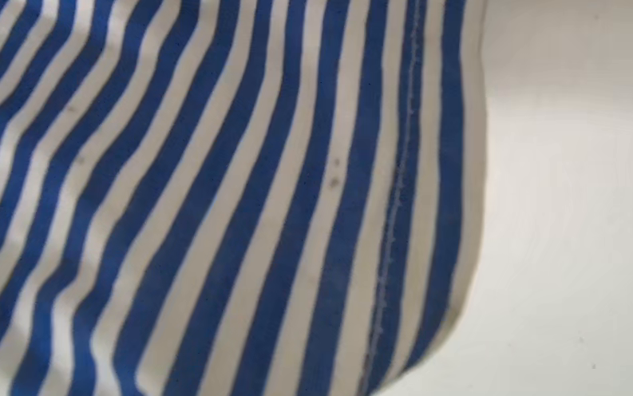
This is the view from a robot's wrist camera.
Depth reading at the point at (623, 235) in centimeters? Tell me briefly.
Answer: It's about 18.3 centimetres away.
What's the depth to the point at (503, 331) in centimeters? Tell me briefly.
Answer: Roughly 19.9 centimetres from the viewpoint.
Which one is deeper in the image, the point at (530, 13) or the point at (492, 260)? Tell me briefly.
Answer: Probably the point at (492, 260).
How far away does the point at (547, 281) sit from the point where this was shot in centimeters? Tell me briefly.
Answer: I'd say 19.0 centimetres.
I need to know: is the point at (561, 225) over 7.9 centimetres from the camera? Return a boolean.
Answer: true
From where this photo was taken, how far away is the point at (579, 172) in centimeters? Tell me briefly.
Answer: It's roughly 17.1 centimetres from the lens.
